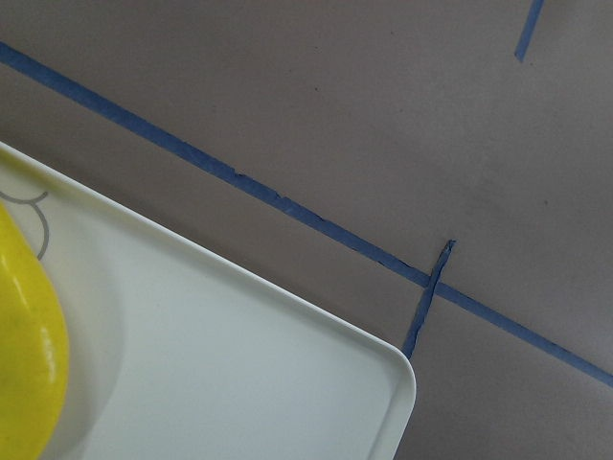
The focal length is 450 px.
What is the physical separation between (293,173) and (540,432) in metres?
0.299

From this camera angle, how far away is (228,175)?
281 mm

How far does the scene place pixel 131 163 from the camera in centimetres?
26.0

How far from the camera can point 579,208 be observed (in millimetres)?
394

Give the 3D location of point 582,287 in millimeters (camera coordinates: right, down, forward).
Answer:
(244, 48, 393)

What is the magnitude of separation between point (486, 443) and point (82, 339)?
0.994 ft

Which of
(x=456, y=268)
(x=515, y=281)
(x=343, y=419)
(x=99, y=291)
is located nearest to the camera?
(x=99, y=291)

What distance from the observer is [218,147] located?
0.915 feet

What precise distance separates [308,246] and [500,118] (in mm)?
198

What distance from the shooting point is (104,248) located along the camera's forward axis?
0.827 ft

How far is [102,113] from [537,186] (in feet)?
1.103

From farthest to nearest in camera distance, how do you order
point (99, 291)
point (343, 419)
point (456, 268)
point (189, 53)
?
1. point (456, 268)
2. point (343, 419)
3. point (189, 53)
4. point (99, 291)

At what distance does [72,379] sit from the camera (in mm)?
244

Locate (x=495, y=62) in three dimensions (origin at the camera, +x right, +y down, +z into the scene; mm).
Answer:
(154, -138, 362)

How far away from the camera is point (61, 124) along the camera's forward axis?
0.248 m

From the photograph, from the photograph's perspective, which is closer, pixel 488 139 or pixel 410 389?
pixel 410 389

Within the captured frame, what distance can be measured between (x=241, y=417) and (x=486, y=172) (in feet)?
0.844

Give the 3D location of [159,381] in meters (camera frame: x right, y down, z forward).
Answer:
(-0.086, 0.087, 0.260)

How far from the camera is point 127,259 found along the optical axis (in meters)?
0.256

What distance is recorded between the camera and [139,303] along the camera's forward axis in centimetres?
25.7

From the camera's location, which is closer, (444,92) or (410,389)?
(410,389)

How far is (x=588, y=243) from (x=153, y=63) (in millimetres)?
383

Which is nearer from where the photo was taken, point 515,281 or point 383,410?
point 383,410
